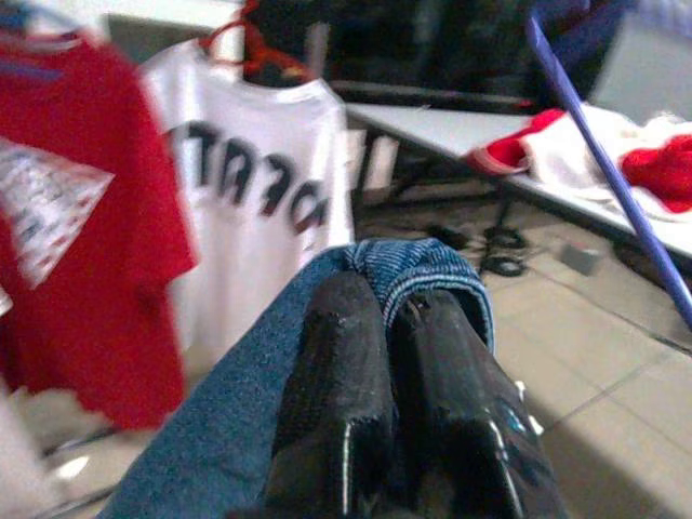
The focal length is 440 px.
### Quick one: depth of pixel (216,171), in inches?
26.4 inches

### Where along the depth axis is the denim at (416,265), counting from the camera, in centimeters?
9.0 centimeters

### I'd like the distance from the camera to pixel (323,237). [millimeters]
693 millimeters

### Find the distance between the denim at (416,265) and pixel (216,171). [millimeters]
636 millimeters

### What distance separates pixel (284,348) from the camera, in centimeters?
9.9 centimeters

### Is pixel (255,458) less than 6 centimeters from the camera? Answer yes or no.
no

